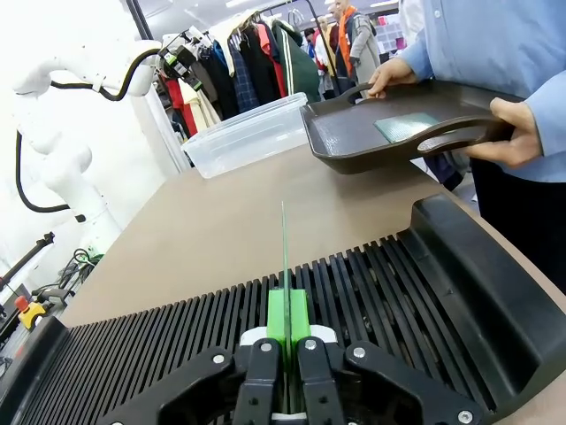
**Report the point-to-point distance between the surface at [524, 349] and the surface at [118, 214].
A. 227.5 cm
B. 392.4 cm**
A

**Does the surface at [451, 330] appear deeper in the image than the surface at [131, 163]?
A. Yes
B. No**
B

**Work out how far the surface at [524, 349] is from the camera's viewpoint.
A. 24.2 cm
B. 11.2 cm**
B

